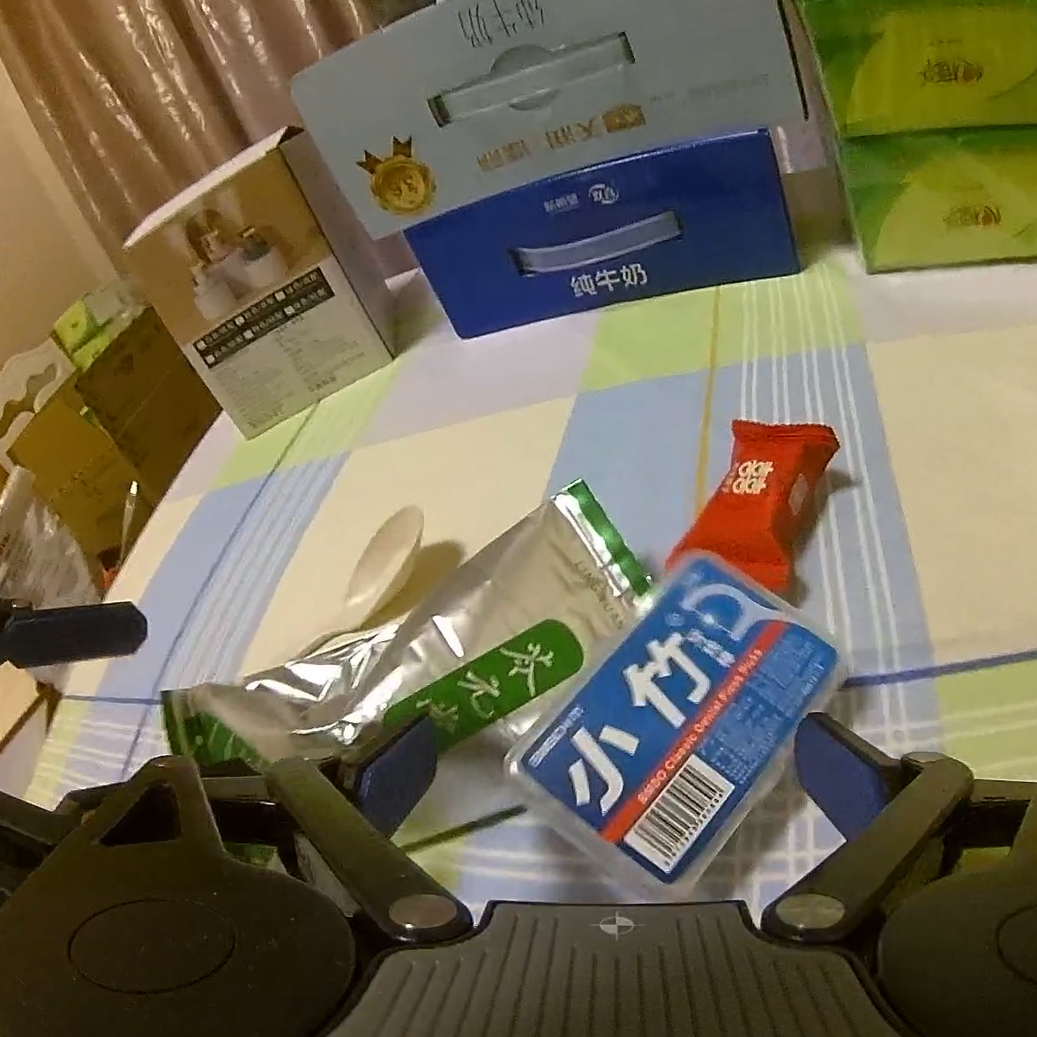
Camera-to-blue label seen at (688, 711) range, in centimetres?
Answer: I'd say 15.7cm.
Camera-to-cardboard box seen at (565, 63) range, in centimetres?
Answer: I'd say 26.7cm.
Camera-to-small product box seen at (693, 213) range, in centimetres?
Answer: I'd say 32.9cm.
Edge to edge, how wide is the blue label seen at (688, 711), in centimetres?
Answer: Probably around 4.8cm.
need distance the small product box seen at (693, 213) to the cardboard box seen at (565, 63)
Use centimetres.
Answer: I get 11.2cm.
